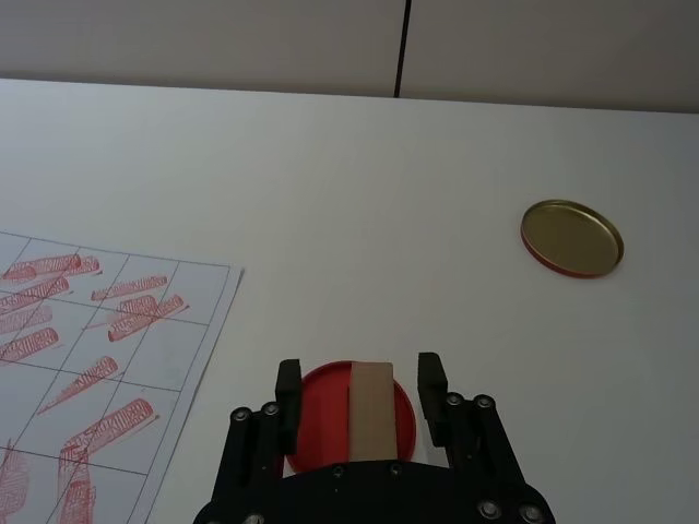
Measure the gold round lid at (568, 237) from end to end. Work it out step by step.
Real span: about 7.1 cm
Edge pixels: (522, 219), (620, 258)
Span in pixels = sqrt((620 - 522)^2 + (258 - 219)^2) = 105 px
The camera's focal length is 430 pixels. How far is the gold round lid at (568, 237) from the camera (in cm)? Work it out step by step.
Distance = focal length * real span / span in pixels = 430 * 7.1 / 105 = 29.1 cm
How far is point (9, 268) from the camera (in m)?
0.27
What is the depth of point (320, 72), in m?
0.38
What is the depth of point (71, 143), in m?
0.33
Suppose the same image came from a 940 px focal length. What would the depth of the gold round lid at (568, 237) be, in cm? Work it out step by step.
Distance = focal length * real span / span in pixels = 940 * 7.1 / 105 = 63.6 cm
